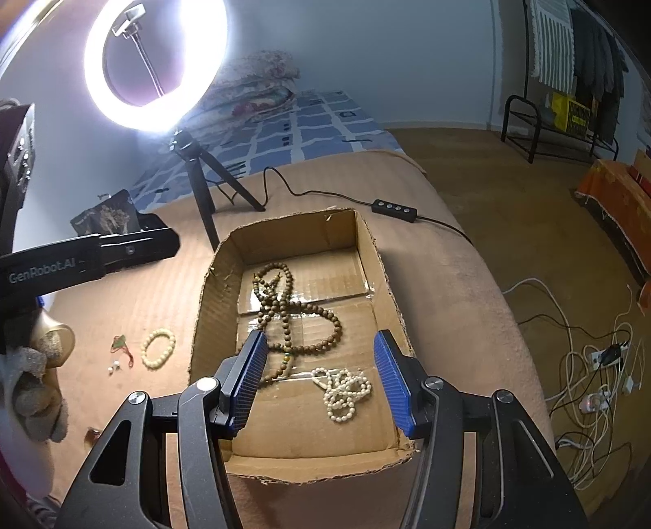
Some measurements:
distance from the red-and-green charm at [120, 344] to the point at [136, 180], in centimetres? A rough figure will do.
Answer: 92 centimetres
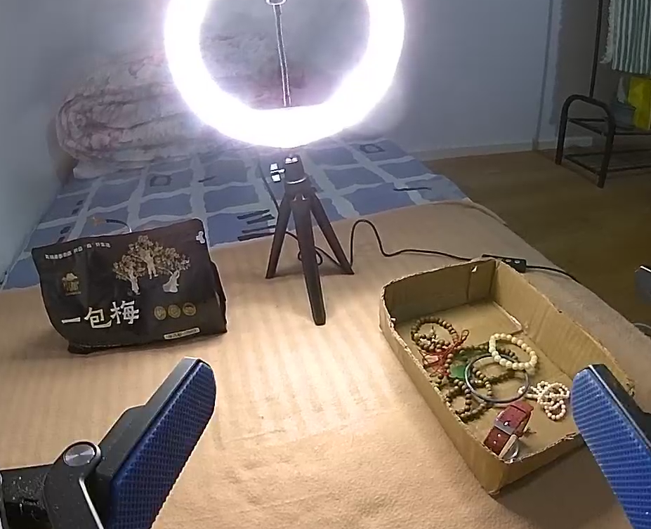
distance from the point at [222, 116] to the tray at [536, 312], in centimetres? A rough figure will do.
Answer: 43 centimetres
